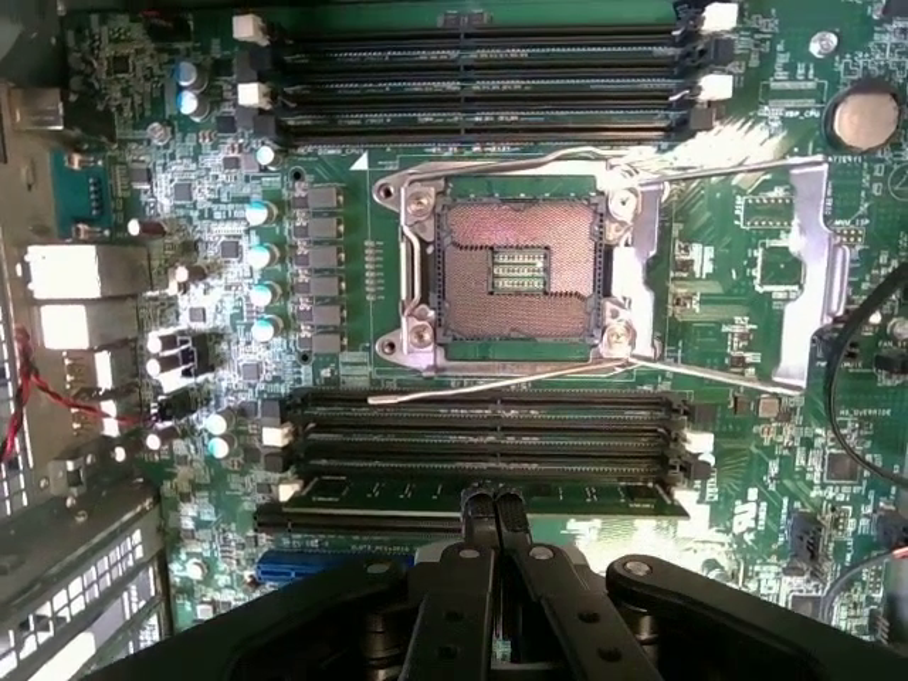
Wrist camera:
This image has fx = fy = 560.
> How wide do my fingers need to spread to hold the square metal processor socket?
5.5 cm
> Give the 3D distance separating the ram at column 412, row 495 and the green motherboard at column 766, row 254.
15.0 cm
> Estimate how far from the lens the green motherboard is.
19.4 cm
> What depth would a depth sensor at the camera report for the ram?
19.6 cm
